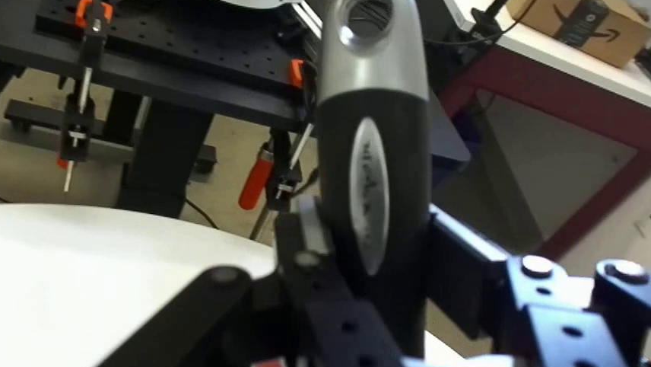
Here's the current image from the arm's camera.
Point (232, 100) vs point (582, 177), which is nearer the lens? point (232, 100)
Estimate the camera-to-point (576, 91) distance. 165.7 cm
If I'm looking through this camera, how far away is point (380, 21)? 15.6 cm
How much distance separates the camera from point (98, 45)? 41.4 cm
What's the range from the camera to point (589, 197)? 194.8 cm
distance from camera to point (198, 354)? 9.7 cm
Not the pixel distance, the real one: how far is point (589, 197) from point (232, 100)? 174.7 cm
